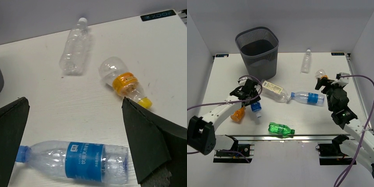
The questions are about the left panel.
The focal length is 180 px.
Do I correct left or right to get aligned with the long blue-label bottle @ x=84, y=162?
right
